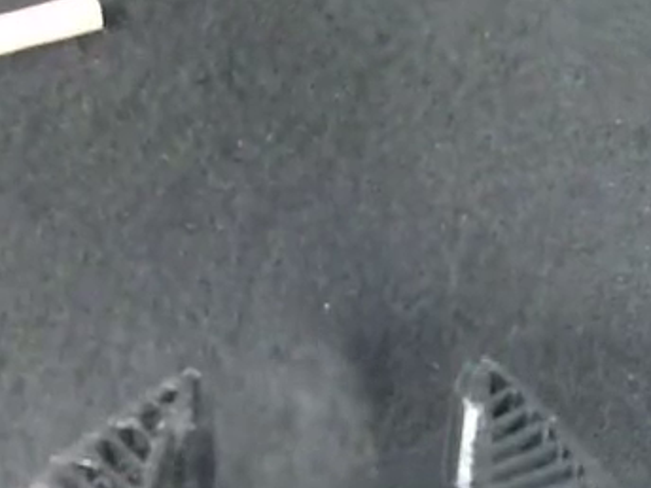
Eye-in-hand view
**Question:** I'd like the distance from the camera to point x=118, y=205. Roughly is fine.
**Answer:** Roughly 7 in from the viewpoint.

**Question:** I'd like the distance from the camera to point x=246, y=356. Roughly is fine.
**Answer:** Roughly 6 in from the viewpoint.

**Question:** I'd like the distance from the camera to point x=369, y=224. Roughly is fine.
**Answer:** Roughly 6 in from the viewpoint.

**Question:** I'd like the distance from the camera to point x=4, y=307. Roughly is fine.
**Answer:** Roughly 6 in from the viewpoint.

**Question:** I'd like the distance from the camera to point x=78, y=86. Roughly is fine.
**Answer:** Roughly 7 in from the viewpoint.

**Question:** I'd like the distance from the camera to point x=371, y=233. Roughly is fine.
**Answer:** Roughly 6 in from the viewpoint.

